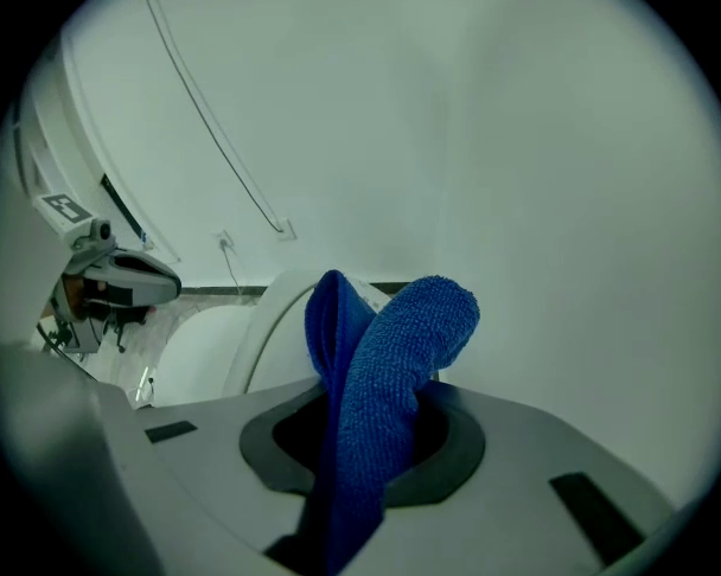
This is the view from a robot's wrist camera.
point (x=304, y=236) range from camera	711 mm.
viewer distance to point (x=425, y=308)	80 mm.
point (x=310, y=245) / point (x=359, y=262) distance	228 mm.
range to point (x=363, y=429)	54 mm.
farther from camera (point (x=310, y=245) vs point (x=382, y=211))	Point (x=310, y=245).
